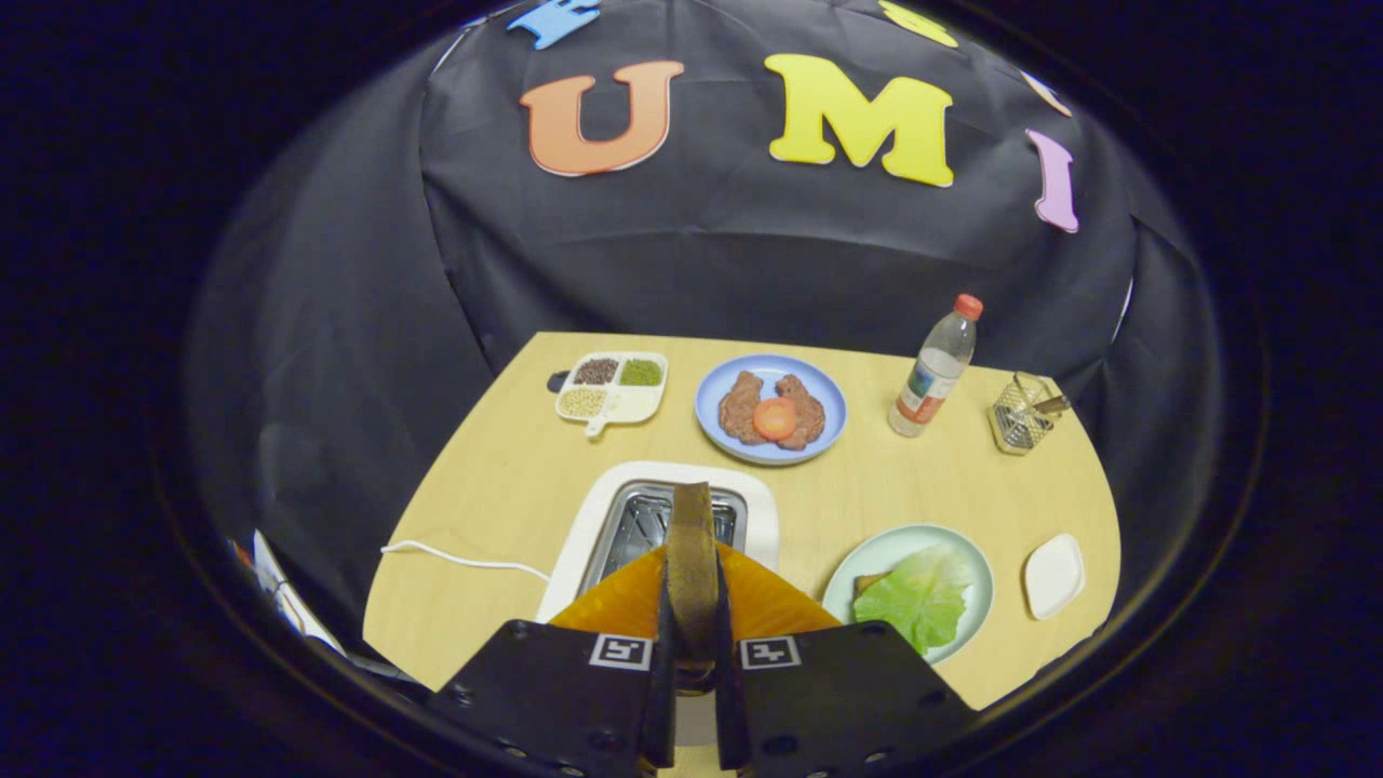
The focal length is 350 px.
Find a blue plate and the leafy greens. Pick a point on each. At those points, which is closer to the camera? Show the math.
Blue plate: pixel (719, 378), depth ≈ 50.4 cm
Leafy greens: pixel (918, 594), depth ≈ 22.9 cm
Compare the depths: 22.9 < 50.4
Closer: leafy greens
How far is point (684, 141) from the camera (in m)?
0.448
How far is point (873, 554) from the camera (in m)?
0.289
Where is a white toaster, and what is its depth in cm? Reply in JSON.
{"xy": [756, 508], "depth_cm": 19.3}
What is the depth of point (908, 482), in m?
0.376
